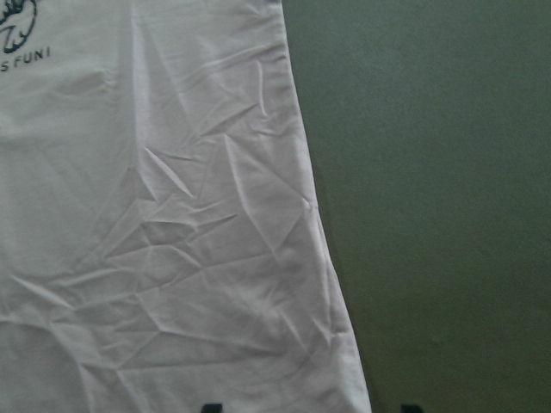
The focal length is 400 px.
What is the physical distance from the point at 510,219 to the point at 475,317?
0.053 m

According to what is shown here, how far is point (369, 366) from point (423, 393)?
27mm

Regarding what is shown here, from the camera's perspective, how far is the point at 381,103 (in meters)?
0.240

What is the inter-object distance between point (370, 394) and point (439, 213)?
9.9 cm

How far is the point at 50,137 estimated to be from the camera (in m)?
0.289

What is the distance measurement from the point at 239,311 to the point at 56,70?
24.1 cm

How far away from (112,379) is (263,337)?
0.090m

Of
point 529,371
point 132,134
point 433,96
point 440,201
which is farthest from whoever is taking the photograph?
point 132,134

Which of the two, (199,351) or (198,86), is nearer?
(199,351)

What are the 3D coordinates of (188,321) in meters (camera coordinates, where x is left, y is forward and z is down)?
(0.050, 0.224, 0.065)

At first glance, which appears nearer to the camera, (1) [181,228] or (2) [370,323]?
(2) [370,323]

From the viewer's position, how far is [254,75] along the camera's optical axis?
268 millimetres

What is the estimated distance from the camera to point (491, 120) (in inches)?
8.75

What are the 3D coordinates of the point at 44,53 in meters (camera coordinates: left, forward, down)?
(0.187, 0.320, -0.122)

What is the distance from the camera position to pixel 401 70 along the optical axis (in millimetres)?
244

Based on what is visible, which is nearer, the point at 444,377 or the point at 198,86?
the point at 444,377

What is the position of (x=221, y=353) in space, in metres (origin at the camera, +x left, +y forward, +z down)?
(0.030, 0.214, 0.080)

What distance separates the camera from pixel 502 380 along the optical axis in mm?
182

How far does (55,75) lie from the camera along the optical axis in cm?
30.8

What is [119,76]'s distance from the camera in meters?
0.294

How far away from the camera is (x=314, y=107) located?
0.250 metres

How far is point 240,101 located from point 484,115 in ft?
0.483

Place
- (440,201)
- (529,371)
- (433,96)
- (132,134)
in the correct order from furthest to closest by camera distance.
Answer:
1. (132,134)
2. (433,96)
3. (440,201)
4. (529,371)
